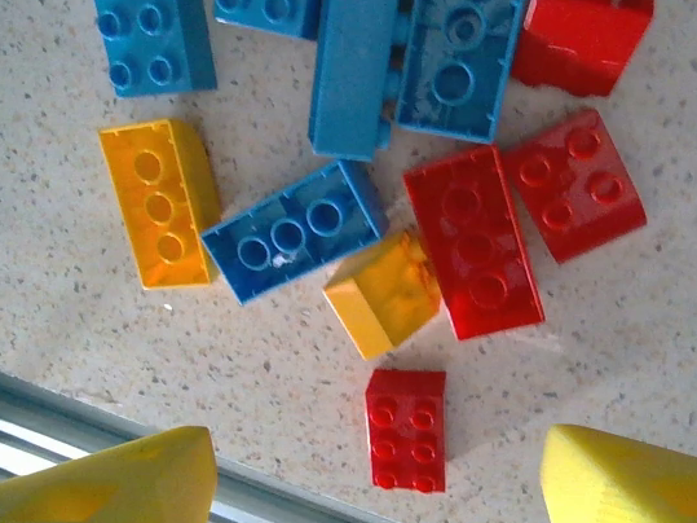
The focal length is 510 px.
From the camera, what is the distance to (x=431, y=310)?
187 millimetres

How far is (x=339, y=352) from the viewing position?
223mm

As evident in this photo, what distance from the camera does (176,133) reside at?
0.18 meters

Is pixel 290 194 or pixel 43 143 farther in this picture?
pixel 43 143

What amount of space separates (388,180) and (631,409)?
0.14 m

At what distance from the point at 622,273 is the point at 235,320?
161mm

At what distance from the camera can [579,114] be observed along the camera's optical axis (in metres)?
0.15

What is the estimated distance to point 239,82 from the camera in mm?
194

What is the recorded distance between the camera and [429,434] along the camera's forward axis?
20.3 centimetres

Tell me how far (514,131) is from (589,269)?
5.9 centimetres

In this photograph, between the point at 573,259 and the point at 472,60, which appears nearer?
the point at 472,60

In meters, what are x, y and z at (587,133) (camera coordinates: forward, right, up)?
(0.151, 0.073, 0.039)

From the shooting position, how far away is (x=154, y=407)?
0.26 meters

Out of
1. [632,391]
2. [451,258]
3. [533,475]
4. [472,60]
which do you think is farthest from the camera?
[533,475]

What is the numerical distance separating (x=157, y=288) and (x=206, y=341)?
43 millimetres

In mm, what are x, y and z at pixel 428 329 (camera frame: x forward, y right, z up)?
(209, 33, -28)

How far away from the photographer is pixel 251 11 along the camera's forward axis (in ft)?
0.54
